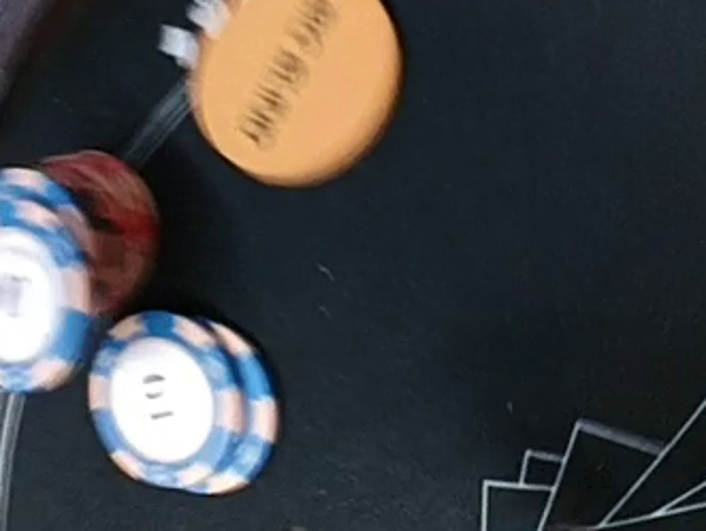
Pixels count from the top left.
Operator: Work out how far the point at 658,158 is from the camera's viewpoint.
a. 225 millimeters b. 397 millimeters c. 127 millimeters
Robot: c
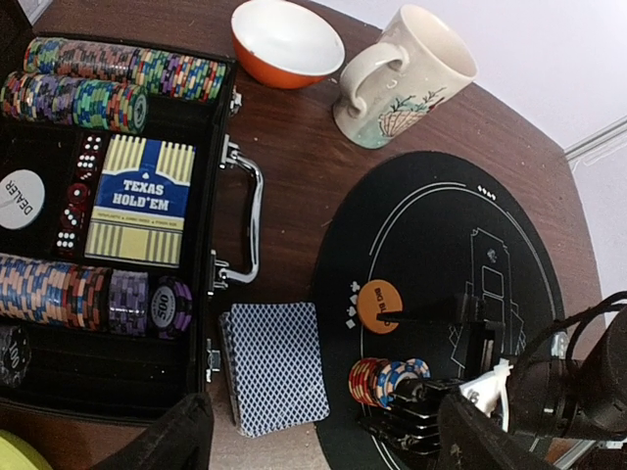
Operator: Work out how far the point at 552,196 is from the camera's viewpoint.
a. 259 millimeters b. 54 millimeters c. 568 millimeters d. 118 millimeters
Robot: c
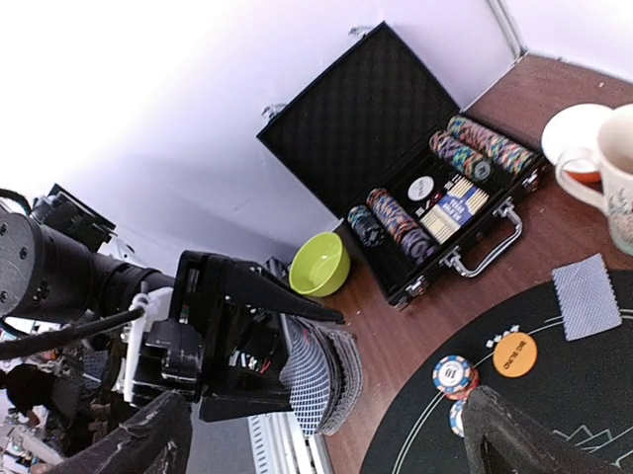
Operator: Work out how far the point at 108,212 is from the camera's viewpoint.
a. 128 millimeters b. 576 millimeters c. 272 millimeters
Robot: b
